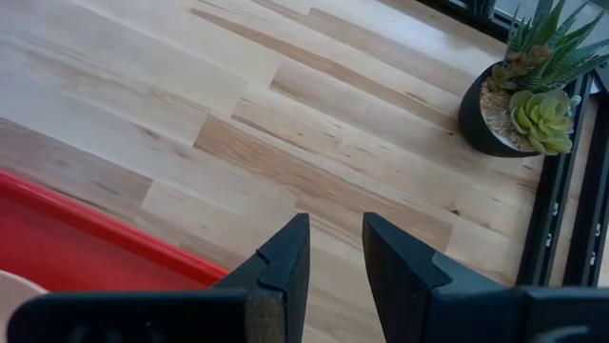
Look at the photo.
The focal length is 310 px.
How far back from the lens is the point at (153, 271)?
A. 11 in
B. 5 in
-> A. 11 in
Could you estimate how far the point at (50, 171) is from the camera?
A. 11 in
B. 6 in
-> A. 11 in
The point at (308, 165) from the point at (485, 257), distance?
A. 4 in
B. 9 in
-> B. 9 in
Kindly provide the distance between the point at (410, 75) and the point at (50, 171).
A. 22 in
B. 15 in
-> B. 15 in
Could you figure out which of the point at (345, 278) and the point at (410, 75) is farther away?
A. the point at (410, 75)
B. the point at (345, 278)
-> A. the point at (410, 75)
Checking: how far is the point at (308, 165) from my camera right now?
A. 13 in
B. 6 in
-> A. 13 in
